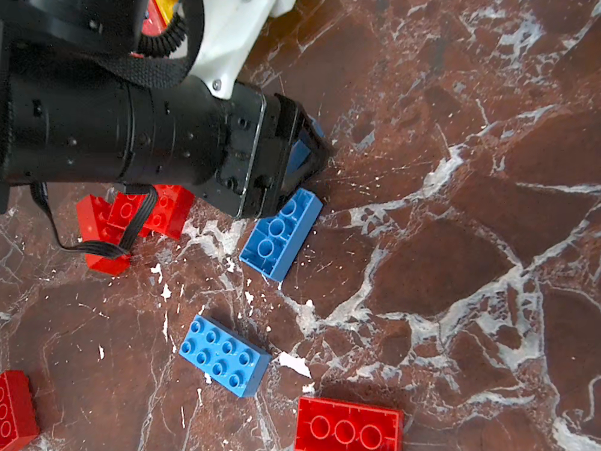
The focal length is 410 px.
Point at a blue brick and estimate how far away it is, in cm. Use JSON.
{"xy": [212, 347], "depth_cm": 30.0}
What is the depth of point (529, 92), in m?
0.27
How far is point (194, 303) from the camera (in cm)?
33.9
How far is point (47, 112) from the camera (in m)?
0.16
